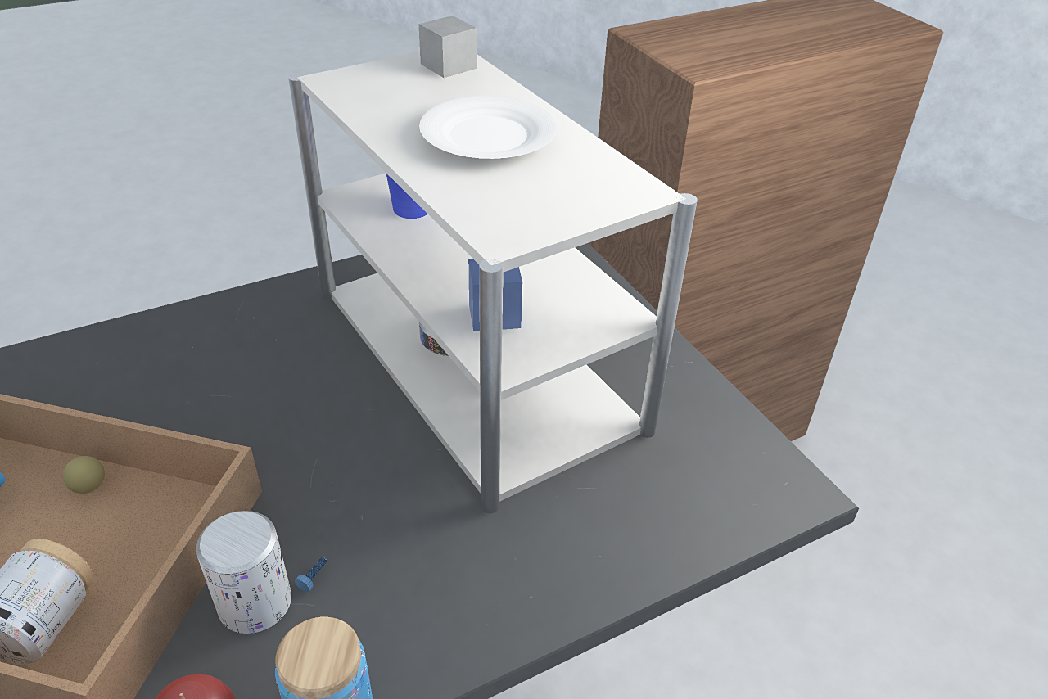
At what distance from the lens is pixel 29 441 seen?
3.470 ft

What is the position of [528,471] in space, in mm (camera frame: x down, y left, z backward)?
(145, -5, -1039)

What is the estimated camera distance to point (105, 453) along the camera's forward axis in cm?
103.4

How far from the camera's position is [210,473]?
100.7 cm

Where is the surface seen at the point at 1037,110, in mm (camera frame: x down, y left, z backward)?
(-794, -1704, -2900)

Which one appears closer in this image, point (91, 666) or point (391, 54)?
point (91, 666)

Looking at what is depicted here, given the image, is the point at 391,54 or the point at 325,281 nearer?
the point at 325,281

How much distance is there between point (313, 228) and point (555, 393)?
0.410 metres

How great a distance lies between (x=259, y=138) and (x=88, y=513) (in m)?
2.662

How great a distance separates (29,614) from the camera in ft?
2.663

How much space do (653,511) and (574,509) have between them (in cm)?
9.2

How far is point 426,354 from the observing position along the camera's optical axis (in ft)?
3.915

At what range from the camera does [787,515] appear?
1.015m

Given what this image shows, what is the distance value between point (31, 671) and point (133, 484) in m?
0.283

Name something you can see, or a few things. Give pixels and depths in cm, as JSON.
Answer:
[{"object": "jar", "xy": [38, 597], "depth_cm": 82.3}, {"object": "bolt", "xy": [306, 580], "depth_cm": 90.9}]

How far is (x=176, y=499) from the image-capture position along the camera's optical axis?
1.004 metres

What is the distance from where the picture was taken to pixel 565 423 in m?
1.101

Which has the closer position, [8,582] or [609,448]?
[8,582]
